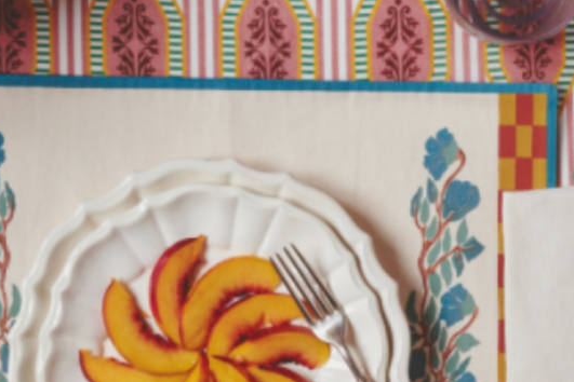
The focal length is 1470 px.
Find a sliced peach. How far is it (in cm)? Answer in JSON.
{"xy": [175, 283], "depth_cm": 99.1}
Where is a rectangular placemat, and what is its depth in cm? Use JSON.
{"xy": [85, 149], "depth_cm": 101.7}
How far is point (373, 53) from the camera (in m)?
1.021
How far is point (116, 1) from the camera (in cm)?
102.0
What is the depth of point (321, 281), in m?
0.991
